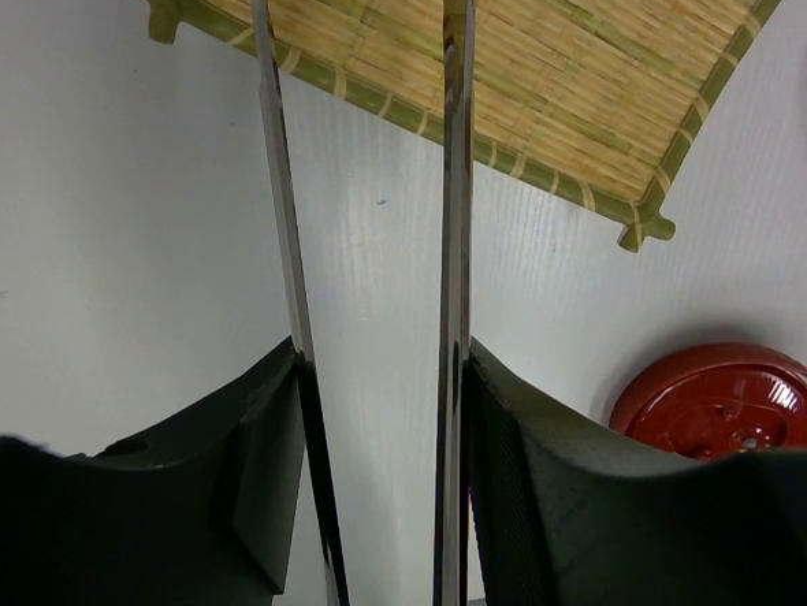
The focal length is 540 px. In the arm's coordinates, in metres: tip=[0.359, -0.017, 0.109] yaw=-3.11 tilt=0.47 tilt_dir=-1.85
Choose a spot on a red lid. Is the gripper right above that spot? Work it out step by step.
Red lid: pixel (711, 401)
Where the gripper would land: (349, 233)
Offset right in the image ~ 0.195 m
Offset up in the image ~ -0.105 m
Image right, in the arm's axes = (cos(yaw), sin(yaw)) = (cos(-3.11), sin(-3.11)) = (-1.000, -0.032)
Image up, in the arm's axes = (-sin(yaw), cos(yaw)) = (0.032, -1.000)
Move = offset right * image right + offset up * image up = 0.195 * (-1.000, -0.032) + (-0.105) * (0.032, -1.000) = (-0.198, 0.099) m
Goal = tip + move = (0.359, -0.017) + (-0.198, 0.099) = (0.161, 0.082) m
Length of the move = sqrt((-0.198)**2 + 0.099**2) = 0.221 m
Lined up (within 0.02 m)? 0.221 >= 0.02, so no
